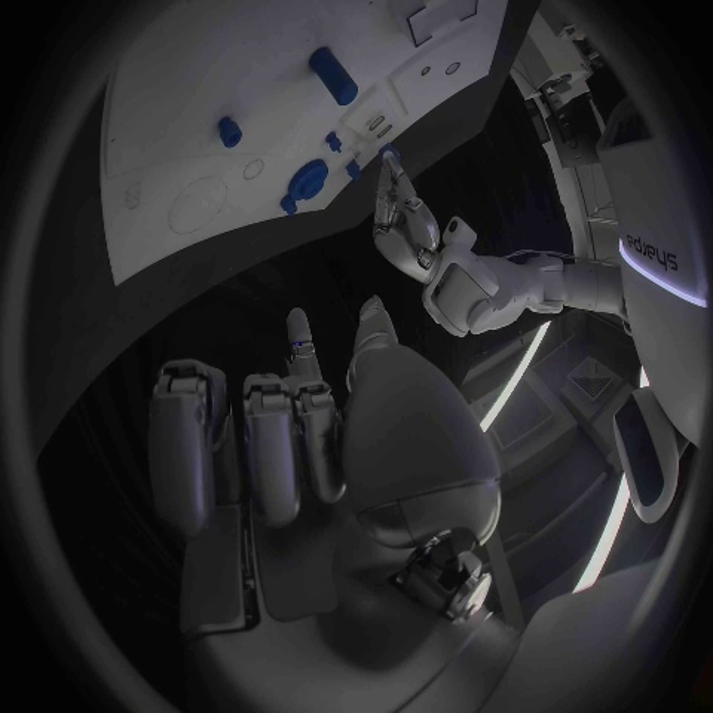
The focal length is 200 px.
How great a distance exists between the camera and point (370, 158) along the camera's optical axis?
29.8cm

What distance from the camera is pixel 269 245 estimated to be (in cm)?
36.9

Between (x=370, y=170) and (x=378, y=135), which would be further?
(x=370, y=170)

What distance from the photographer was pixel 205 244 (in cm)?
19.9

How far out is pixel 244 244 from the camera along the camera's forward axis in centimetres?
28.3

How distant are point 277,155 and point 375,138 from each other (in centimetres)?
16.0

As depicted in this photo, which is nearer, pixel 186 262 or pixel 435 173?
pixel 186 262

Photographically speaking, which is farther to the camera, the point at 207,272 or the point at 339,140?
the point at 207,272

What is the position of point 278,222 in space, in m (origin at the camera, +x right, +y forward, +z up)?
(-0.130, 0.309, 0.189)

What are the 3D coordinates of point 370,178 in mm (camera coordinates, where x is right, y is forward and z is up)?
(44, 398, 332)

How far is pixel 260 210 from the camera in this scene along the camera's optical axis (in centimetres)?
23.1

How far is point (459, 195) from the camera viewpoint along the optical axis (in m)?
1.044

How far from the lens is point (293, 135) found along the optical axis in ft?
0.479

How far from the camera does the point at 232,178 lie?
14.4 cm

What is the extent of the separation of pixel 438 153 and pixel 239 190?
2.054 feet

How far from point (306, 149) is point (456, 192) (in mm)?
1324

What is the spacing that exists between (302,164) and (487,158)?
4.620 feet
